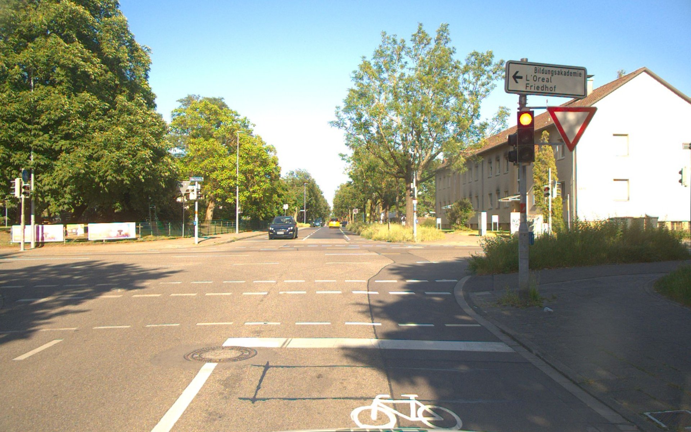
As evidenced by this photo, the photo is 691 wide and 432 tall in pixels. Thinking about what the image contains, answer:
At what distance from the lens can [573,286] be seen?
1075 centimetres

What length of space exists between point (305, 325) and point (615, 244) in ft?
31.3

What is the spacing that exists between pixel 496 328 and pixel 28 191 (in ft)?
87.6

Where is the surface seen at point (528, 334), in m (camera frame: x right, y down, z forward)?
(2.28, 1.49, 7.48)

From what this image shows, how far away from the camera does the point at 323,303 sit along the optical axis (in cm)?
999

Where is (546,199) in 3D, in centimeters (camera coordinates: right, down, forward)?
(1146, -70, 3415)

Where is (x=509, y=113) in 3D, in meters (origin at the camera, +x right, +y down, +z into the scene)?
(10.27, -6.12, 37.78)

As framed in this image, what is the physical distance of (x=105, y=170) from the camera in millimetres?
28425

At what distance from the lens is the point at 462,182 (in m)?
61.7

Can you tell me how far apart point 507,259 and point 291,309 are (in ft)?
21.8

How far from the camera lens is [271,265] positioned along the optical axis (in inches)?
694

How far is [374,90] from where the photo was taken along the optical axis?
35.6 metres

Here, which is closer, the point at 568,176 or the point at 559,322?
the point at 559,322

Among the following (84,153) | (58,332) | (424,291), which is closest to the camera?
(58,332)

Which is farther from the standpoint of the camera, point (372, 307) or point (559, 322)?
point (372, 307)

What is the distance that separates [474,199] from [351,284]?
1860 inches

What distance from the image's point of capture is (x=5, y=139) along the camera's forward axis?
92.0 feet

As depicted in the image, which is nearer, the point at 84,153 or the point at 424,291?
the point at 424,291

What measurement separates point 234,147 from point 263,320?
168ft

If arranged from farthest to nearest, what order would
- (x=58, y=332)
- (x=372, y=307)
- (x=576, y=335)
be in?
(x=372, y=307), (x=58, y=332), (x=576, y=335)

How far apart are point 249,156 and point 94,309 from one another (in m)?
44.6

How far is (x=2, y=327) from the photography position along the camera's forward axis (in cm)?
851

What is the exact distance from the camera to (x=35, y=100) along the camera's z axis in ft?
93.9
